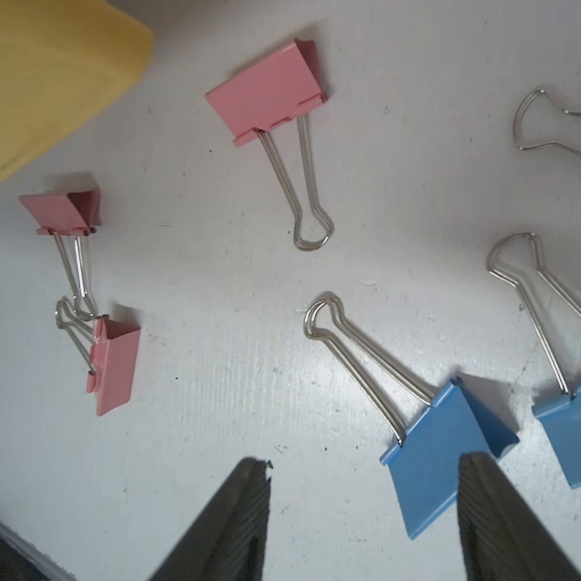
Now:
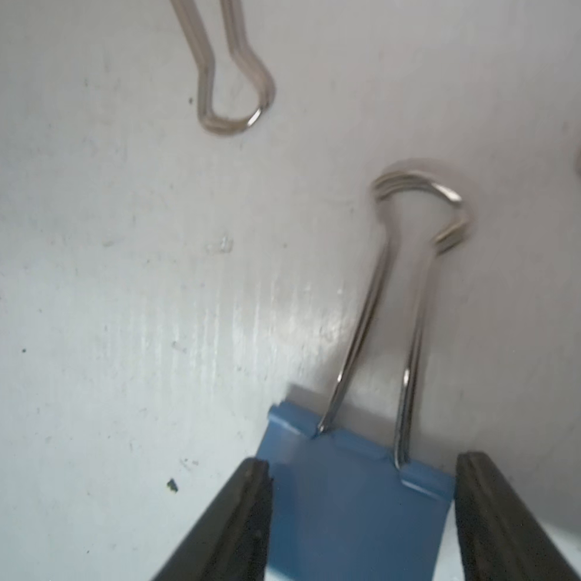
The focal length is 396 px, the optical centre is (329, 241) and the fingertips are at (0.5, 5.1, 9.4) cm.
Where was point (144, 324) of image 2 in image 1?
[256, 357]
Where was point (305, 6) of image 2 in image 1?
[348, 189]
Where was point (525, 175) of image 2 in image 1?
[462, 270]
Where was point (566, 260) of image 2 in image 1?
[487, 313]
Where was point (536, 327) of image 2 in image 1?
[476, 350]
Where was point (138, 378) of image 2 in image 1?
[250, 392]
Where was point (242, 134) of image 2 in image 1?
[316, 250]
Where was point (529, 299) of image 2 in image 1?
[471, 334]
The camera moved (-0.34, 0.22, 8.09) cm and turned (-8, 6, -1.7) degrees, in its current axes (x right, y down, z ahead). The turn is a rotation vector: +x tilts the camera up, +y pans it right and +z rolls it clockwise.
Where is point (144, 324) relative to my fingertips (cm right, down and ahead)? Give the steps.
In image 1: (256, 357)
Lens distortion: small
With the camera's turn undone = (256, 357) rotated by (8, -6, 1.7) degrees = (212, 298)
Disparity in x = 212 - 144 = 68 px
Pixels from centre = 212 - 329 = -117 px
Depth = (focal length * move right - pixels from centre * move ahead) / disparity = (396 * (-0.34) - (-117) * 8.09) / 68 = (-134.64 - (-946.53)) / 68 = 811.89 / 68 = 11.9 cm
Right of the camera ~ -5.6 cm
Down from the camera ~ 2.3 cm
Offset = (right, down, depth) - fingertips = (-5.6, 2.3, 11.9) - (0.5, 5.1, 9.4) = (-6.1, -2.8, 2.5) cm
Between the fingers? no
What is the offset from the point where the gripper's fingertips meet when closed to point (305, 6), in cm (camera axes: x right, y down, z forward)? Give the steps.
In image 1: (348, 189)
Lens distortion: small
With the camera's turn undone = (348, 189) rotated by (8, -6, 1.7) degrees = (309, 131)
Disparity in y = 131 - 6 = 125 px
Pixels from centre = 131 - 241 = -110 px
Depth = (focal length * move down - pixels from centre * move ahead) / disparity = (396 * 0.22 - (-110) * 8.09) / 125 = (87.12 - (-889.9)) / 125 = 977.02 / 125 = 7.8 cm
Right of the camera ~ -0.5 cm
Down from the camera ~ -4.3 cm
Offset = (right, down, depth) - fingertips = (-0.5, -4.3, 7.8) - (0.5, 5.1, 9.4) = (-1.0, -9.4, -1.6) cm
Between the fingers? no
